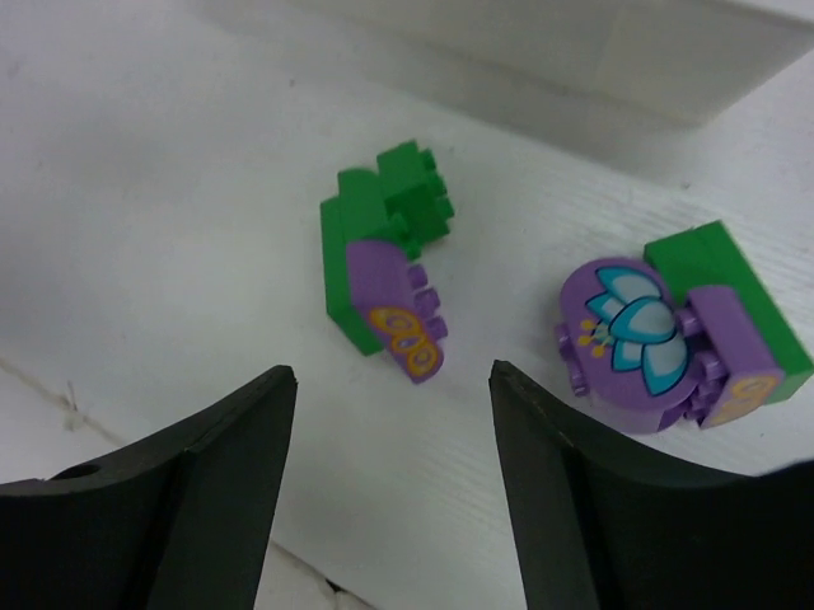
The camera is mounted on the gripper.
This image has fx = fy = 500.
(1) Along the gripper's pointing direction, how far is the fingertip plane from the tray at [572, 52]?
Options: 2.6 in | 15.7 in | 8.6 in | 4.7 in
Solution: 4.7 in
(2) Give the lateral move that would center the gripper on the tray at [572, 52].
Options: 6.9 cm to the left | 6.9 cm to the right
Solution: 6.9 cm to the right
